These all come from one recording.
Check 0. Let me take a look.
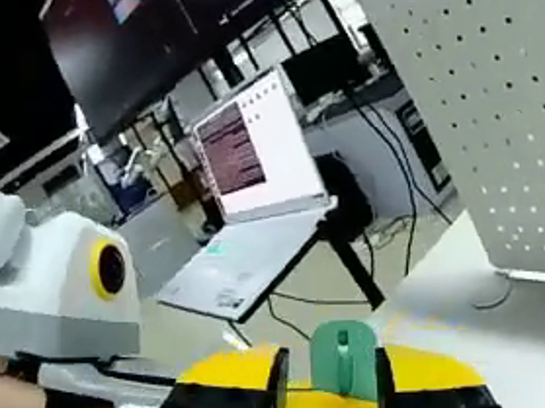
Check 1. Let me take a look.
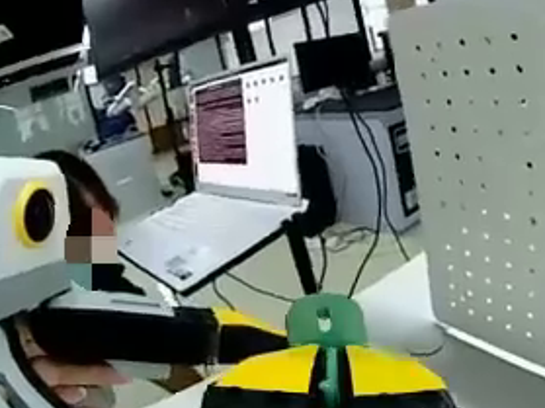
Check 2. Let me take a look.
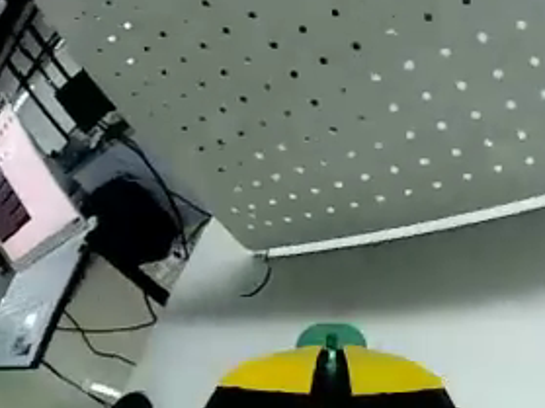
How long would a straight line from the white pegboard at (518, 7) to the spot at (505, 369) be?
Just about 22.4 cm.

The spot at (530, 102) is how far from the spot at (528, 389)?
18.5 cm

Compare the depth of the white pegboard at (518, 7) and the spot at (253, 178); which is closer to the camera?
The nearer one is the white pegboard at (518, 7).

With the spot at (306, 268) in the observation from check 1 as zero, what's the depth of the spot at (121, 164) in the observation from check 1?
by 319.7 cm

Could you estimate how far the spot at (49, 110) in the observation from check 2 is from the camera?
Maybe 497.3 cm.

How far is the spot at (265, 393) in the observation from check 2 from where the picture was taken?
The camera is 8.2 cm from the spot at (265, 393) in the observation from check 2.

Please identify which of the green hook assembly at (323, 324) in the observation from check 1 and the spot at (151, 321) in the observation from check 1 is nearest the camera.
Looks like the green hook assembly at (323, 324) in the observation from check 1.

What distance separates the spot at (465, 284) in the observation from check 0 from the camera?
Estimated at 47.1 cm.

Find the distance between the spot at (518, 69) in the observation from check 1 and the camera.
The spot at (518, 69) in the observation from check 1 sits about 26.1 cm away.

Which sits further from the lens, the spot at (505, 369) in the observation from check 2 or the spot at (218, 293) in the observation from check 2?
The spot at (218, 293) in the observation from check 2 is farther.

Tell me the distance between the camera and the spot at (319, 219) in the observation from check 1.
Around 274.7 cm.

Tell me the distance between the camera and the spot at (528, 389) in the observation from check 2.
It's 19.9 cm away.

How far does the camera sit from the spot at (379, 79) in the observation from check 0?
290.3 cm.

